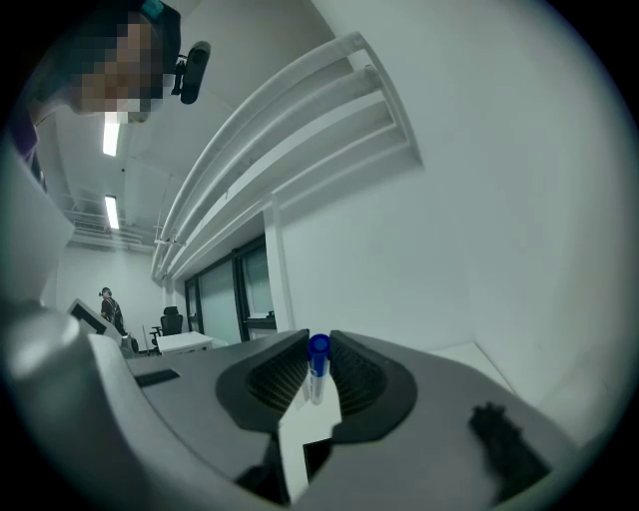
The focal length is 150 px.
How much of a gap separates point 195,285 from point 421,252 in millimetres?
3532

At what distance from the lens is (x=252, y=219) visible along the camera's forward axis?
1170 mm

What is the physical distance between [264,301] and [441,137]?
1.771 metres

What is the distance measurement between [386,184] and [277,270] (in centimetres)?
81.9

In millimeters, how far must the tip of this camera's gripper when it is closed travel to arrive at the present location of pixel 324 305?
724

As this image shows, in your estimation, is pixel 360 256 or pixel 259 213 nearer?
pixel 360 256

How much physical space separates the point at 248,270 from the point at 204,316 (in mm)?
1763

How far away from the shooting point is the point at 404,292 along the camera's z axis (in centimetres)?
60.9

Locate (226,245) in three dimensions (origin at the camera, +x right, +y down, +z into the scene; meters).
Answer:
(-1.108, -0.125, 1.538)

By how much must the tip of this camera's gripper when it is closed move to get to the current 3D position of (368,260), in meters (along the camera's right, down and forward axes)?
(0.225, -0.029, 0.599)

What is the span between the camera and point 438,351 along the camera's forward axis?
483 mm

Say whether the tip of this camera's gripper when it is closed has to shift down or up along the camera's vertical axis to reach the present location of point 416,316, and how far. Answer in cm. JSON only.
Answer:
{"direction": "down", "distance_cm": 21.3}

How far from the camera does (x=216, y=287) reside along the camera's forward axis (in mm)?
2042

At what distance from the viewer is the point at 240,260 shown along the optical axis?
170.8cm

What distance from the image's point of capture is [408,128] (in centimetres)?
54.2

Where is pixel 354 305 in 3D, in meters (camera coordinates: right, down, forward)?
(0.155, 0.247, 0.714)

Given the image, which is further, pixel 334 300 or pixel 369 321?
pixel 334 300

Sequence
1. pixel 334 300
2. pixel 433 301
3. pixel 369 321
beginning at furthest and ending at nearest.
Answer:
1. pixel 334 300
2. pixel 369 321
3. pixel 433 301

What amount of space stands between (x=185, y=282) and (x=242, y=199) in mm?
3254

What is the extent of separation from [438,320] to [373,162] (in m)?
0.855

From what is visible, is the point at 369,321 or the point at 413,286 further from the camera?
the point at 369,321

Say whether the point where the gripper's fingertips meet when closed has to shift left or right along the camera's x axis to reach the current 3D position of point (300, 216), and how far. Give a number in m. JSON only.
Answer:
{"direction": "left", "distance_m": 0.145}

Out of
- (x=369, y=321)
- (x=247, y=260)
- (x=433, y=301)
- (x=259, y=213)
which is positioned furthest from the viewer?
(x=247, y=260)

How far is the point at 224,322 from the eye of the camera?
6.135ft

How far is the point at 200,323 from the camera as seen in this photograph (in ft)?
7.394

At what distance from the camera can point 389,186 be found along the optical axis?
68.3 centimetres

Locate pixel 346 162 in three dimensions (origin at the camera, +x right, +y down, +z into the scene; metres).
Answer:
(0.142, -0.569, 0.819)
